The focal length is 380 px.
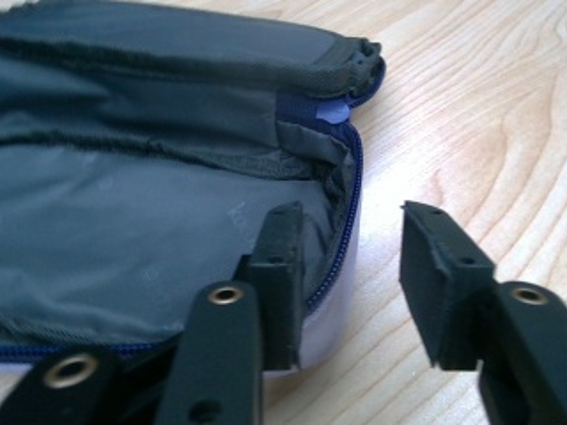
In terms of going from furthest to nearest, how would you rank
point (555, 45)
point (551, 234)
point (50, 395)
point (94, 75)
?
1. point (555, 45)
2. point (94, 75)
3. point (551, 234)
4. point (50, 395)

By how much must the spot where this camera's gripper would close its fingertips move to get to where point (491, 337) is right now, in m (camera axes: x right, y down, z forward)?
(0.019, 0.017, -0.043)

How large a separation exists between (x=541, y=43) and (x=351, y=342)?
0.225 metres

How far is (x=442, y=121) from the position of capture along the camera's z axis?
0.653ft

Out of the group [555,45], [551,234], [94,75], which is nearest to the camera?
[551,234]

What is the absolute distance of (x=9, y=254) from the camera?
169 millimetres

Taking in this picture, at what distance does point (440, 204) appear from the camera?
17.1 cm

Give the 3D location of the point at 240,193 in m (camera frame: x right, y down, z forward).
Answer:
(-0.019, -0.009, 0.178)

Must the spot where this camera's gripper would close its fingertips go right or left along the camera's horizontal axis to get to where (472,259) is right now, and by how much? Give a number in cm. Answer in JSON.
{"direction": "right", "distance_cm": 1.7}

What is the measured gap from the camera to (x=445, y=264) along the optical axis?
74mm

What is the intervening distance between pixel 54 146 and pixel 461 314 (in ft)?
0.665

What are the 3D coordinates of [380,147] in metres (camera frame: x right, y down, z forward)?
(0.050, -0.033, 0.193)

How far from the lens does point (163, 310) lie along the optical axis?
144 mm

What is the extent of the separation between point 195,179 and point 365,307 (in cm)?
9.7

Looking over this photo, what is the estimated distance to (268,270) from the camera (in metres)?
0.074

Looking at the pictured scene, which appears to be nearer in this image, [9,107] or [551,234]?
[551,234]

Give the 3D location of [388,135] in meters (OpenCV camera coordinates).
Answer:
(0.055, -0.040, 0.197)

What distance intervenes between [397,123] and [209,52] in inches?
3.97

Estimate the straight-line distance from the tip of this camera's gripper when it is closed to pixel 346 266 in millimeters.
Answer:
46

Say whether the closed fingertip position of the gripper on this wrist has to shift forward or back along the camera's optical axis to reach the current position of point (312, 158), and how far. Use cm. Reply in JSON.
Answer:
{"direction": "forward", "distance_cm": 6.5}

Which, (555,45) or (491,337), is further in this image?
(555,45)

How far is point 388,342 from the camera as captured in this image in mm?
140

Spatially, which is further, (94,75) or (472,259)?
(94,75)

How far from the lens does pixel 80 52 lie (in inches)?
6.99

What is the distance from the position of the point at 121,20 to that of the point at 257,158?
9.2cm

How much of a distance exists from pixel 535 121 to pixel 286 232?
179 millimetres

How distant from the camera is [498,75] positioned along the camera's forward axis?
0.215m
